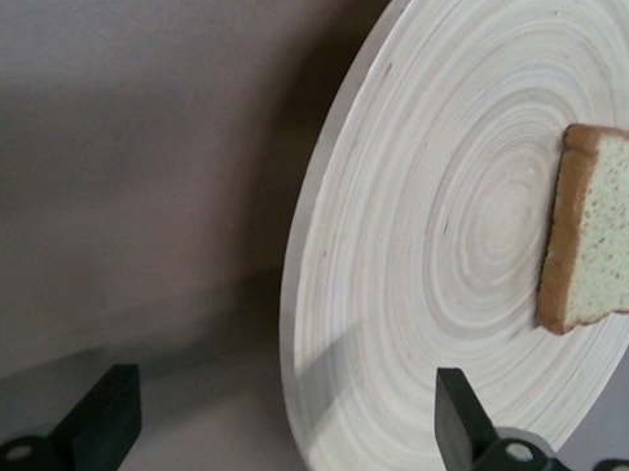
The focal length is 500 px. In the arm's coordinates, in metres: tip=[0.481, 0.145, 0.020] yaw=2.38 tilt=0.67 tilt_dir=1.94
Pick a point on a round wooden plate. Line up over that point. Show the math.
Round wooden plate: pixel (551, 14)
Spot straight below the gripper: (289, 377)
Gap right in the image ≈ 0.144 m
Gap up in the image ≈ 0.108 m
Image right, in the arm's axes = (cos(yaw), sin(yaw)) = (cos(2.38), sin(2.38)) = (-0.724, 0.690)
Image up, in the arm's axes = (-sin(yaw), cos(yaw)) = (-0.690, -0.724)
Move = gap right · image right + gap up · image up = 0.144 · (-0.724, 0.690) + 0.108 · (-0.690, -0.724) = (-0.179, 0.021) m
New position = tip + move = (0.481, 0.145) + (-0.179, 0.021) = (0.302, 0.166) m
Length of the move = √((-0.179)² + 0.021²) = 0.180 m
Lined up to begin with (within 0.02 m)? 0.180 ≥ 0.02, so no
